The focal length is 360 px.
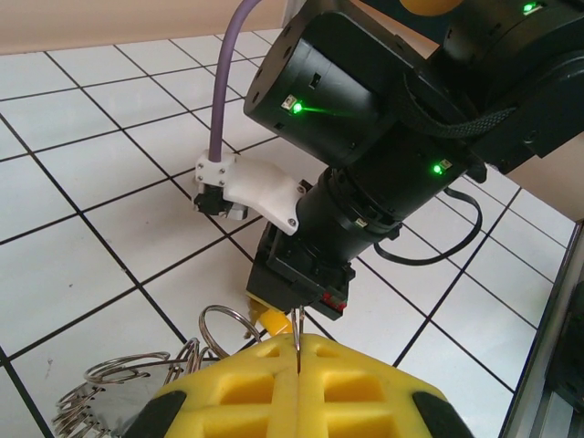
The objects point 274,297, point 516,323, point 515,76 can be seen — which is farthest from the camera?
point 516,323

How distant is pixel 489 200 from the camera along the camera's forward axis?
560mm

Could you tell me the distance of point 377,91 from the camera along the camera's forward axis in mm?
167

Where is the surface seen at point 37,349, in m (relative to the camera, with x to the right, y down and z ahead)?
(-0.180, 0.092, 0.255)

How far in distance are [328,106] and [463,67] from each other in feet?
0.223

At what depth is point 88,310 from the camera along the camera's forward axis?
0.928 feet

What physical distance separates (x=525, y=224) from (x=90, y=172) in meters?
0.592

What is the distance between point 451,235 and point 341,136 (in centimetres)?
35.3

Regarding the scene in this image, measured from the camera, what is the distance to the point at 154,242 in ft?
1.122

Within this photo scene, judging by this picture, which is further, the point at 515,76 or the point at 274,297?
the point at 274,297

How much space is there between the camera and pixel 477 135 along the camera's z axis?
0.529ft

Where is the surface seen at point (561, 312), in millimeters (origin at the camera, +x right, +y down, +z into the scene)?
(322, 109, 424)

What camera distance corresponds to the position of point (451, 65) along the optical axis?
7.03 inches

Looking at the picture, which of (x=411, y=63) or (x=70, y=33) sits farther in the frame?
(x=70, y=33)

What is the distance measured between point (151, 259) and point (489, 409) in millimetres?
333

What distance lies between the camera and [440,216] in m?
0.496

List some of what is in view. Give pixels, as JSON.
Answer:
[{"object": "keyring", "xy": [217, 321]}]

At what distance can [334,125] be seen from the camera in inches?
6.84
